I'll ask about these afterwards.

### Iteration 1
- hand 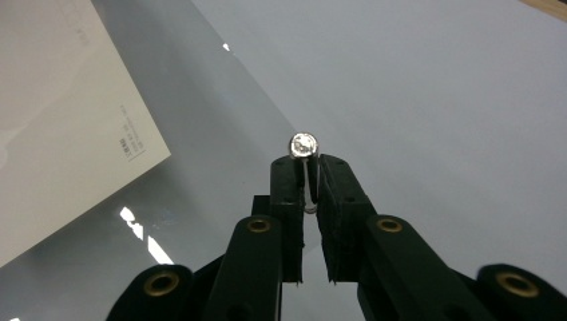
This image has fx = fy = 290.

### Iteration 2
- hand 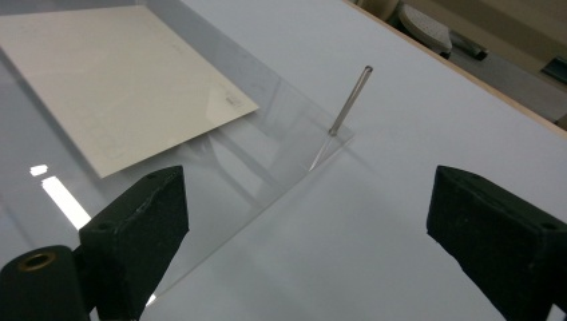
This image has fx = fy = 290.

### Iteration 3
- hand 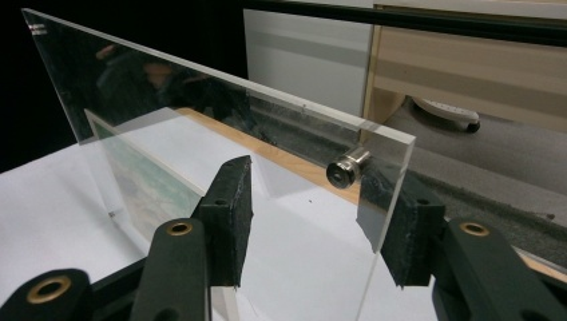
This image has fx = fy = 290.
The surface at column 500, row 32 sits 69.9 cm from the camera.
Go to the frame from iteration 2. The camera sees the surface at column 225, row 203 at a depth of 19.5 cm.
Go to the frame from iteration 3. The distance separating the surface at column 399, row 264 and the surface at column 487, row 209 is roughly 133.9 cm.
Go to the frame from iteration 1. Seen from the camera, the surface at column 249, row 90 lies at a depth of 22.5 cm.
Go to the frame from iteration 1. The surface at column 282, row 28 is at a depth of 25.5 cm.
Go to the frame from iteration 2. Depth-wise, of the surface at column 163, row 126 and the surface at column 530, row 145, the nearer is the surface at column 163, row 126.
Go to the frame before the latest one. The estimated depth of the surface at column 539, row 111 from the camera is 158.1 cm.
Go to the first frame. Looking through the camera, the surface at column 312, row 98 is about 22.0 cm away.
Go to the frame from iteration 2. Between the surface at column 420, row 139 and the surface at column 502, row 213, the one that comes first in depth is the surface at column 502, row 213.
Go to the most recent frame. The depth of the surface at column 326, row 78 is 143.9 cm.
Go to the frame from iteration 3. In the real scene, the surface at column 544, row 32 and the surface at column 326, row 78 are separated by 87.8 cm, point to point.
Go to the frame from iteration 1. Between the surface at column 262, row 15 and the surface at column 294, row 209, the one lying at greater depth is the surface at column 262, row 15.
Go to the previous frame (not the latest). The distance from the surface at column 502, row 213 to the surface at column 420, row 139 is 23.1 cm.
